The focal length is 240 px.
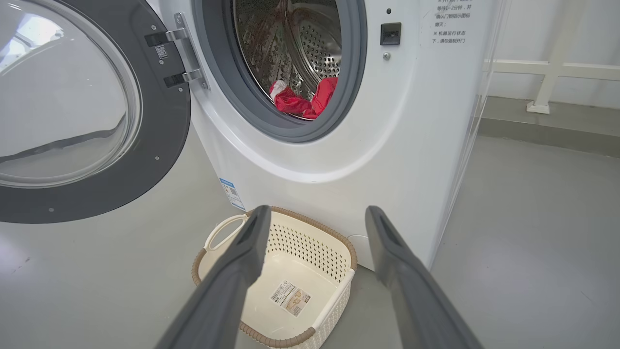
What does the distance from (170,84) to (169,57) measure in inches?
1.90

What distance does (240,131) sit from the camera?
55.5 cm

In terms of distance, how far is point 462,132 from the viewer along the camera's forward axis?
0.270 m

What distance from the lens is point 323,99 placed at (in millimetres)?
450

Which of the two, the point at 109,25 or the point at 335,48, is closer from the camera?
the point at 109,25

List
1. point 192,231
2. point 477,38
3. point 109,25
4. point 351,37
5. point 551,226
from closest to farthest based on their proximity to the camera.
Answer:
point 477,38 < point 351,37 < point 109,25 < point 551,226 < point 192,231

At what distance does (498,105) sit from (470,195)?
0.558 metres

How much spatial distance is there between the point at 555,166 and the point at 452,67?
858mm

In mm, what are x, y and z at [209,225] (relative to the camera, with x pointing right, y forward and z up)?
(-329, 774, -167)

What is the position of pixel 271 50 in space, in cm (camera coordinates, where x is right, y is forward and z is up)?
(-10.9, 69.4, 34.4)

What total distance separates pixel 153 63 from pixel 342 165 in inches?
15.67

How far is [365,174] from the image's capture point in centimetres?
38.1

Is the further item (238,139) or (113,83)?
(238,139)

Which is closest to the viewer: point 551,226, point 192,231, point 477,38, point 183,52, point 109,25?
point 477,38

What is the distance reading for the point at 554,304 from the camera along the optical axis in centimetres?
43.1

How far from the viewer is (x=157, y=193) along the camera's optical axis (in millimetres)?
983

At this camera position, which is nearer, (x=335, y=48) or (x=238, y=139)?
(x=238, y=139)

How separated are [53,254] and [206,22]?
0.938m

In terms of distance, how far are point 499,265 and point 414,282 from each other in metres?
0.626

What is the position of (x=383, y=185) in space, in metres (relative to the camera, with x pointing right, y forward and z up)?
(0.114, 0.371, -0.018)

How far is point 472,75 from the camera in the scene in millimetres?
238

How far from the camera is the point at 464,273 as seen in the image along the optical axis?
1.688 ft

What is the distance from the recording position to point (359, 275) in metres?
0.542
